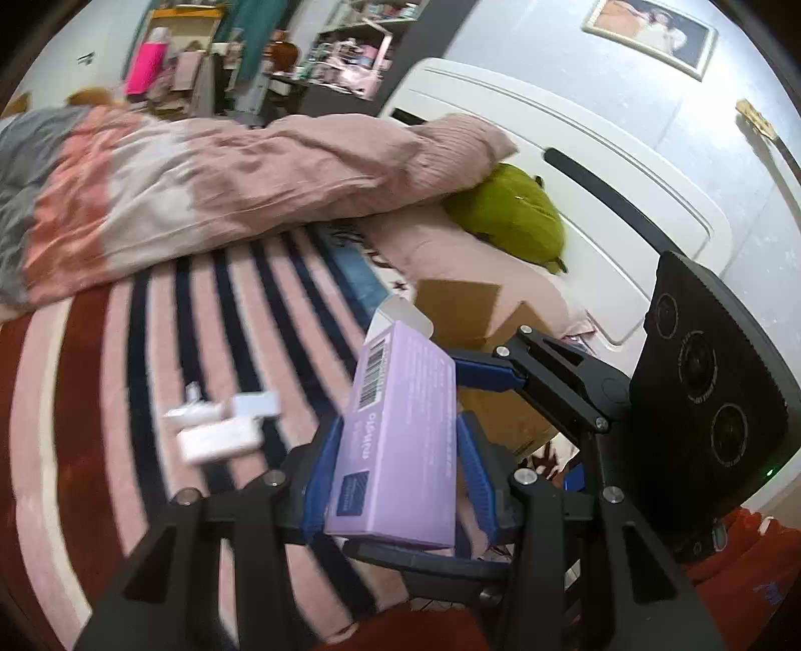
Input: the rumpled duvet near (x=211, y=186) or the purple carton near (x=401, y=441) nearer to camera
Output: It looks like the purple carton is nearer.
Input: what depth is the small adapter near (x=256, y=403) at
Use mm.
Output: Roughly 296 mm.
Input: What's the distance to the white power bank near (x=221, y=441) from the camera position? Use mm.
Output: That's 235 mm.
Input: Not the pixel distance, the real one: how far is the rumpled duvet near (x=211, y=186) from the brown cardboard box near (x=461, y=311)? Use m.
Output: Roughly 0.417 m in a straight line.
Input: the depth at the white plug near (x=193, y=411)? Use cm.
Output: 24.6 cm.
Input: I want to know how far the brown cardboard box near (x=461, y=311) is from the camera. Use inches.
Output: It's roughly 13.5 in from the lens.
